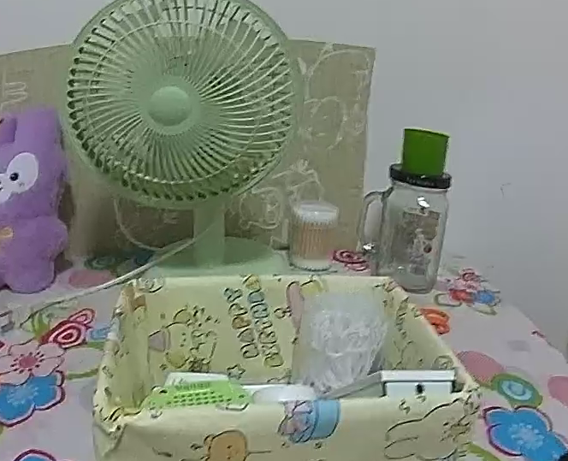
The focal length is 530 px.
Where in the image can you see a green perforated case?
[198,393]

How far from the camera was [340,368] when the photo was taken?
1.144 ft

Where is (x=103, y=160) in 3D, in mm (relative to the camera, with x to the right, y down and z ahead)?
(-163, -72, 471)

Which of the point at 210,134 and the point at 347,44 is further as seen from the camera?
the point at 347,44

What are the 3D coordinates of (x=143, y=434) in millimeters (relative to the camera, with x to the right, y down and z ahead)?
(-63, 89, 216)

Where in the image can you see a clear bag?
(340, 339)

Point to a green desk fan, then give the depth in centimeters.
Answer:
(179,103), 43.0 centimeters

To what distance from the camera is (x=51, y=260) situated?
1.896 feet

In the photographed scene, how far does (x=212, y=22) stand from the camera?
0.423 metres

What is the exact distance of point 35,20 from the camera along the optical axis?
1.897 ft

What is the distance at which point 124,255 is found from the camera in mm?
672

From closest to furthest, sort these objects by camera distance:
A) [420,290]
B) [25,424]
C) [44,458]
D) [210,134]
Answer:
[44,458] → [25,424] → [210,134] → [420,290]

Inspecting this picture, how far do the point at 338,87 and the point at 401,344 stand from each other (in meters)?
0.423

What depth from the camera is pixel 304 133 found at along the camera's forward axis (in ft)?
2.243

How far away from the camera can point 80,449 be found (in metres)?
0.320

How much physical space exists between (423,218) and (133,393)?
1.295 feet

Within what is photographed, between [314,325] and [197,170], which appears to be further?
[197,170]

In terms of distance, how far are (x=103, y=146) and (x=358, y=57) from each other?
0.358 m

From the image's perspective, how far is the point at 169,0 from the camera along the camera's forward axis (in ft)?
1.371

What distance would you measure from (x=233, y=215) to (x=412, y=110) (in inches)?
11.09
